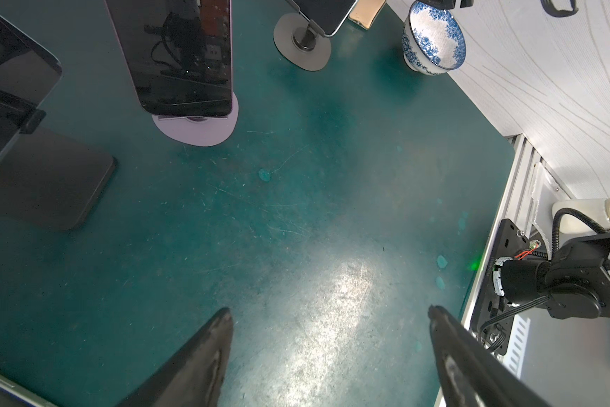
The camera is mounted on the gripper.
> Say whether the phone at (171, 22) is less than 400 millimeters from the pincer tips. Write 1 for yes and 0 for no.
1
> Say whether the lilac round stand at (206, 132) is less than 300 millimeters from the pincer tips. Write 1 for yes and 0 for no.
1
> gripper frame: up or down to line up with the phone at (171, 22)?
up
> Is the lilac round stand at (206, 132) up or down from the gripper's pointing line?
up
